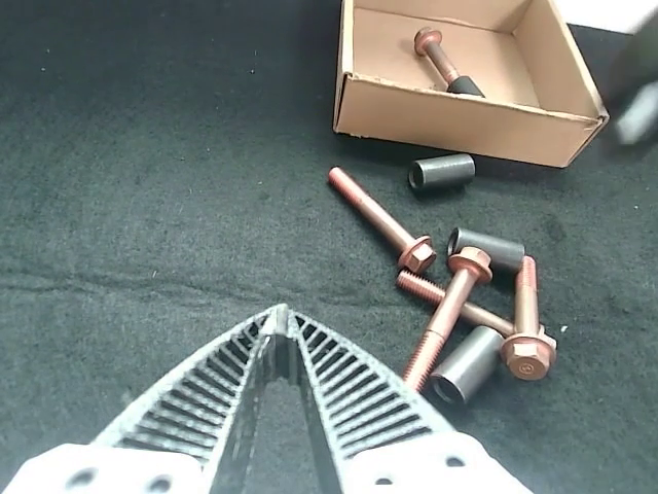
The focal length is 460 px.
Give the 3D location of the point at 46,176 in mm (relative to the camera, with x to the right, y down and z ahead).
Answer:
(-168, -40, 276)

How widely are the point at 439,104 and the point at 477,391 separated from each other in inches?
7.24

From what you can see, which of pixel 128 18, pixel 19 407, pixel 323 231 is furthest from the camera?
pixel 128 18

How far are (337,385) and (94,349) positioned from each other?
0.151 m

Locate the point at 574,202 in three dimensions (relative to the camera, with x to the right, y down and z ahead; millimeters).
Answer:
(161, -28, 309)

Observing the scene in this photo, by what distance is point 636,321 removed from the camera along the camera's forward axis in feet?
0.815

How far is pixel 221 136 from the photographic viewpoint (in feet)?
1.036

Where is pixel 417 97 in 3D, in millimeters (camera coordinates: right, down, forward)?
(57, -95, 302)

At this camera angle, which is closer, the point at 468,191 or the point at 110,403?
the point at 110,403

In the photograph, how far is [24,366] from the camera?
0.198 m

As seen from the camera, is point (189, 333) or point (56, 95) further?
point (56, 95)

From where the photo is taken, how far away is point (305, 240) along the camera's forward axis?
0.851ft

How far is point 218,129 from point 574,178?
25.0 cm

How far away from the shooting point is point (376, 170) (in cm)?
31.2

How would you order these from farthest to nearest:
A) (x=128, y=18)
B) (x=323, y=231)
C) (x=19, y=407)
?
(x=128, y=18)
(x=323, y=231)
(x=19, y=407)

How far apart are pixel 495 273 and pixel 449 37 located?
0.264 meters

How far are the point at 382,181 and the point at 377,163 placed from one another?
0.020 metres

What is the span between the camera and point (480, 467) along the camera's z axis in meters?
0.076

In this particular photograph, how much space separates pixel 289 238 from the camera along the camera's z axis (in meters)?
0.260

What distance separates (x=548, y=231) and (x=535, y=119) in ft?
0.245

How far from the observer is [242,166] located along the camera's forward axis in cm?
29.7

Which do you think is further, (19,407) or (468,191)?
(468,191)

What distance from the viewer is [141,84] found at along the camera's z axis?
0.350 meters
